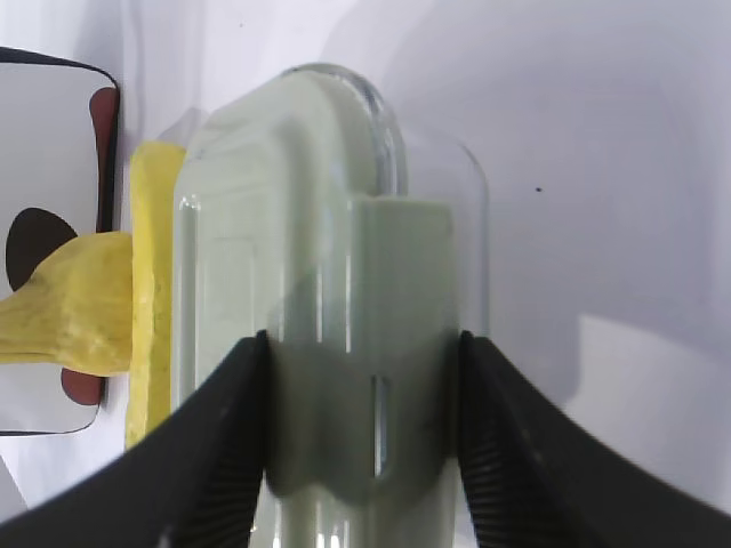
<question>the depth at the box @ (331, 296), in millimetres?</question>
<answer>102 mm</answer>
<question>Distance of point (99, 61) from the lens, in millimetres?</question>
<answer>398 mm</answer>
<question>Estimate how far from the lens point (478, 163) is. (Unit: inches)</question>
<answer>6.4 in</answer>
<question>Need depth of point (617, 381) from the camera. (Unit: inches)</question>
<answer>5.2 in</answer>
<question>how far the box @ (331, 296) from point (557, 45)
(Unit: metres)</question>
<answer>0.093 m</answer>
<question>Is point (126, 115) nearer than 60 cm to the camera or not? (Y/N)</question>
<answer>Y</answer>
